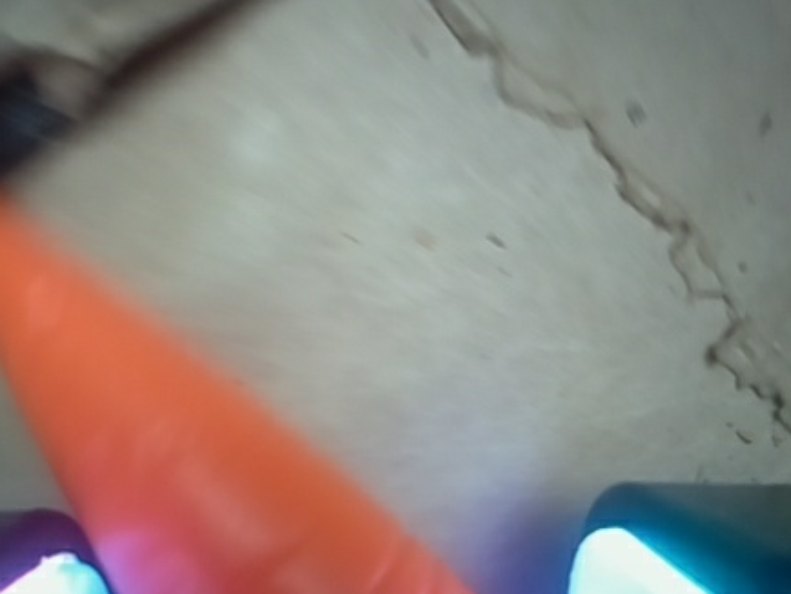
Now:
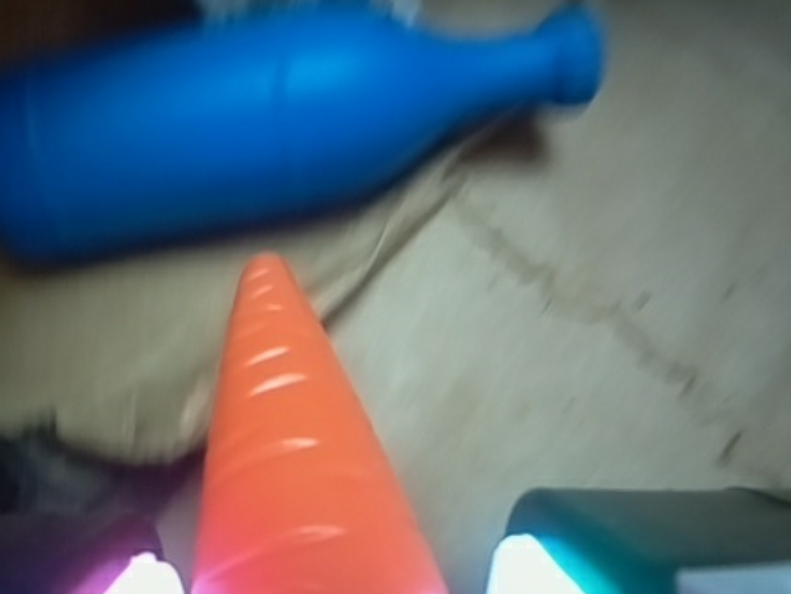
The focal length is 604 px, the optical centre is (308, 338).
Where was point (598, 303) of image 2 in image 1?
[571, 102]
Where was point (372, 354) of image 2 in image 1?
[223, 117]
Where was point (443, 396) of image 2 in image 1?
[315, 193]
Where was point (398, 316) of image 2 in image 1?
[272, 70]
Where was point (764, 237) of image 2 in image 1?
out of view
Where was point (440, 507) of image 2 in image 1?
[277, 350]
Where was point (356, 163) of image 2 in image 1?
out of view
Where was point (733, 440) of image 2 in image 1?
[732, 330]
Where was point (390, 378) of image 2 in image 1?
[242, 154]
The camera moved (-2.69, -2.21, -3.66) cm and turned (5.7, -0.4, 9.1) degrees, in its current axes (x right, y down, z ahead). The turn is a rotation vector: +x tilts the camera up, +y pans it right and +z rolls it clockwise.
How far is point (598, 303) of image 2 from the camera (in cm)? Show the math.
Match in image 1: (571, 102)
Lens distortion: small
Corrected for the turn = (571, 102) rotated by (-5.7, 0.4, -9.1) degrees = (532, 131)
Disparity in y = 131 - 303 = -172 px
Pixels from centre = 131 - 338 = -207 px
Depth = (focal length × move down - pixels from centre × move ahead) / disparity = (604 × (-2.21) - (-207) × (-3.66)) / (-172) = (-1334.84 - 757.62) / (-172) = -2092.46 / (-172) = 12.2 cm
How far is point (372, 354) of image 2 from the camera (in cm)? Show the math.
Match in image 1: (223, 117)
Lens distortion: small
Corrected for the turn = (223, 117) rotated by (-5.7, 0.4, -9.1) degrees = (202, 198)
Disparity in x = 202 - 372 = -170 px
Pixels from centre = 202 - 308 = -106 px
Depth = (focal length × move right - pixels from centre × move ahead) / disparity = (604 × (-2.69) - (-106) × (-3.66)) / (-170) = (-1624.76 - 387.96) / (-170) = -2012.72 / (-170) = 11.8 cm
